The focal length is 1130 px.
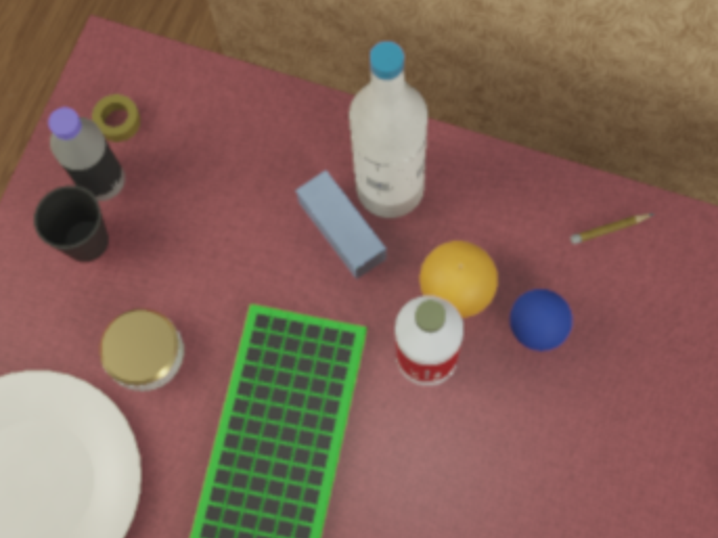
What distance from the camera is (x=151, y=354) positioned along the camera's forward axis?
47.13 inches

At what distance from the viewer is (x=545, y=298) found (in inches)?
46.12

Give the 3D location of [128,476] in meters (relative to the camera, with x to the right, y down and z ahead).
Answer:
(-0.240, 0.216, 1.179)

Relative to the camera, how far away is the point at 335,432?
118.5 cm

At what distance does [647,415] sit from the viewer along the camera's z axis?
1.192 meters

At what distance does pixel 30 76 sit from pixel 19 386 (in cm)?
100.3

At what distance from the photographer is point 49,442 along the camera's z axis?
120.3 cm

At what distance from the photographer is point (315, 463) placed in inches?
46.16

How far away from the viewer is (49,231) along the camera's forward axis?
123.3 cm

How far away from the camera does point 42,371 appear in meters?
1.216

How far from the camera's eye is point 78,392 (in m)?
1.209

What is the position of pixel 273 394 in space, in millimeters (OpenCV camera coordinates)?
(-91, 133, 1197)

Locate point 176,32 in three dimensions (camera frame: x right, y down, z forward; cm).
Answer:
(-33.5, -43.6, 208.2)
